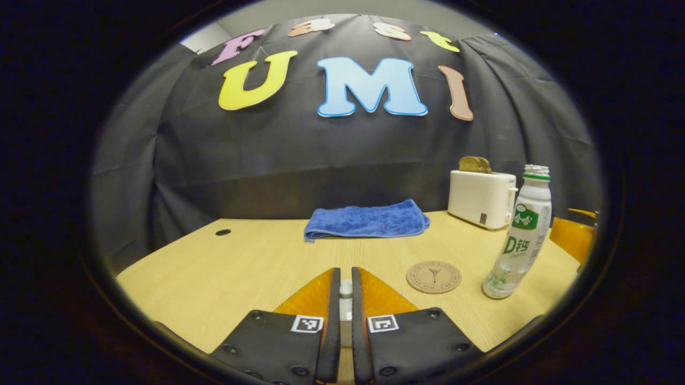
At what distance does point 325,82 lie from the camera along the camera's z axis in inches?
20.15

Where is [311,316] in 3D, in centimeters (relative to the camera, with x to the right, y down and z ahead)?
(-1.6, 7.2, 6.6)

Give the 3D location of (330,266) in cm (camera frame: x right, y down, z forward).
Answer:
(-2.4, 15.9, 30.4)

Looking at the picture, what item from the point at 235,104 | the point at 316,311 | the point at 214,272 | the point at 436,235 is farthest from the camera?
the point at 235,104

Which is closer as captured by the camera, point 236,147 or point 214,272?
point 214,272

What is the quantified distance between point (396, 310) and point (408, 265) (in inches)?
9.49

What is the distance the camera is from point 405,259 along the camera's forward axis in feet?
0.992

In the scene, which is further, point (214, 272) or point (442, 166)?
point (442, 166)

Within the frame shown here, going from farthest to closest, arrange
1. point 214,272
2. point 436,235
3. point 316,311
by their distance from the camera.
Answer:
point 436,235 → point 214,272 → point 316,311

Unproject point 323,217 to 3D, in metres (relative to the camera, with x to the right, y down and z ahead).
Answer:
(-0.060, 0.081, 0.517)

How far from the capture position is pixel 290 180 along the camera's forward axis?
0.569 metres

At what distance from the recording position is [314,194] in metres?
0.585

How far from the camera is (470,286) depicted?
0.171 metres

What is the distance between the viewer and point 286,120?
53.1cm

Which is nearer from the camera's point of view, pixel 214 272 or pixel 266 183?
pixel 214 272

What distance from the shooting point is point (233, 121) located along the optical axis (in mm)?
514

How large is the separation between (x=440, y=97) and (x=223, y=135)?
0.899 m

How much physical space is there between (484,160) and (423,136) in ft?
0.812

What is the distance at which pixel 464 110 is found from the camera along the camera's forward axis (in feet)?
1.629

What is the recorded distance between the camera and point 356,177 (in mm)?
567

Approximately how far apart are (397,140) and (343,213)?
13.32 inches

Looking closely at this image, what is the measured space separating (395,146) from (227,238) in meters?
0.655

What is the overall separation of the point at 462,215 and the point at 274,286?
558mm
